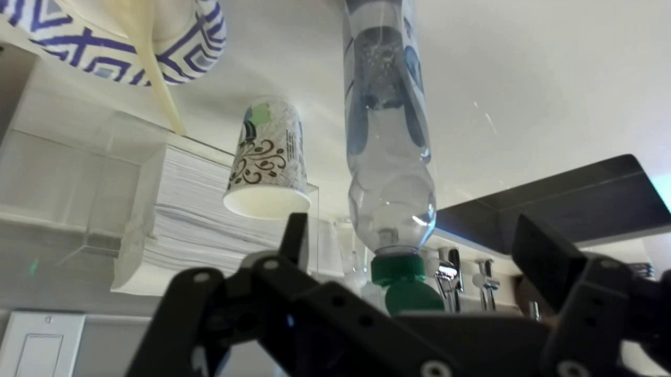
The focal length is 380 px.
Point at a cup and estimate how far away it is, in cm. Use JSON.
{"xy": [266, 191], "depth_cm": 36.1}
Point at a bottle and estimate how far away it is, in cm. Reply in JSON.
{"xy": [392, 198], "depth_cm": 22.0}
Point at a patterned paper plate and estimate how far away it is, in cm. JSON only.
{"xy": [94, 50], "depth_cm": 30.7}
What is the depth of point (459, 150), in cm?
52.1
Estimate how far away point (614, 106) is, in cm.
43.1
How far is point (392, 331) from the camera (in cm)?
8.0
